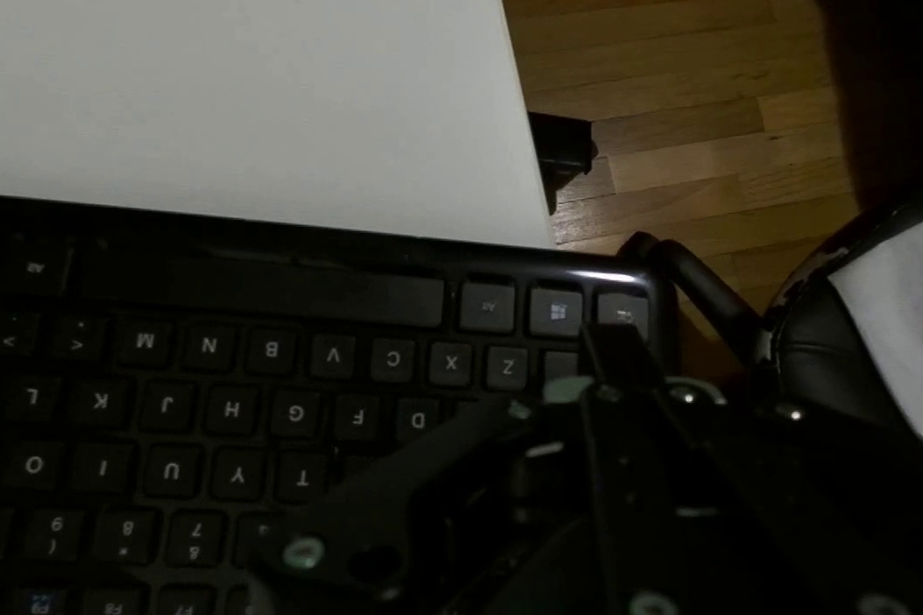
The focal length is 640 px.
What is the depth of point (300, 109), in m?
0.236
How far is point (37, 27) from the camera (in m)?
0.227
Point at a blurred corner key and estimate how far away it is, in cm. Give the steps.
Position in the image: (623, 309)
Edge pixels: (597, 308), (648, 319)
Span in pixels = √((648 - 597)² + (319 - 308)²) = 52 px
Actual span ≈ 1.9 cm
Distance from the camera = focal length × actual span / span in pixels = 640 × 1.9 / 52 = 23.4 cm
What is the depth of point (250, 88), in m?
0.235
